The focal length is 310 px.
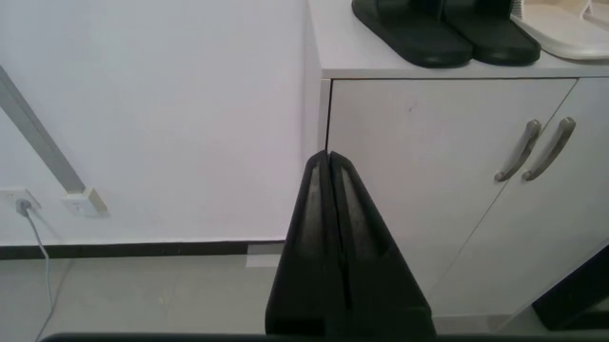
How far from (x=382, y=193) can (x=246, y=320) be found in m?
0.597

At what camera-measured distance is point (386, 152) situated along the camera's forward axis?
321mm

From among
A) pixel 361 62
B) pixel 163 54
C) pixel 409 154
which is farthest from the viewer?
pixel 163 54

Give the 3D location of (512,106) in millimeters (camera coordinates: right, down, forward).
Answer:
(202, -68, 295)

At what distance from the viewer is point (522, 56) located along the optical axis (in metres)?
0.266

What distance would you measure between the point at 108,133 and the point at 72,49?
161 mm

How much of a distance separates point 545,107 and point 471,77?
9.6 centimetres

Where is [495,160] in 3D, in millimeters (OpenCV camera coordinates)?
(217, -19, 344)

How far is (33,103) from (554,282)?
40.41 inches

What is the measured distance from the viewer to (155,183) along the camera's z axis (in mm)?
700

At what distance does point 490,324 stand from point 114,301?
96.6 cm

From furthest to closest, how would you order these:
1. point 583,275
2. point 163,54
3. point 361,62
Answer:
point 583,275 > point 163,54 > point 361,62

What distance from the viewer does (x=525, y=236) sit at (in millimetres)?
466

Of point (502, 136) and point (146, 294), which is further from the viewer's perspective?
point (146, 294)

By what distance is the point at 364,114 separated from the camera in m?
0.285

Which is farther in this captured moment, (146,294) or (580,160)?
(146,294)

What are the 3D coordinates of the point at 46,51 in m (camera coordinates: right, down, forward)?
(-0.410, -0.202, 0.492)

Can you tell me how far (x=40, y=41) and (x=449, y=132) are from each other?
1.998ft

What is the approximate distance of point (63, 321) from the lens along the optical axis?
30.43 inches

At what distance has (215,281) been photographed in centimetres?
85.1

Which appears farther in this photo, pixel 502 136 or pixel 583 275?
pixel 583 275

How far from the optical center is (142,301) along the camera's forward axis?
0.809 metres

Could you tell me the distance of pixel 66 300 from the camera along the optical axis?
2.643 ft
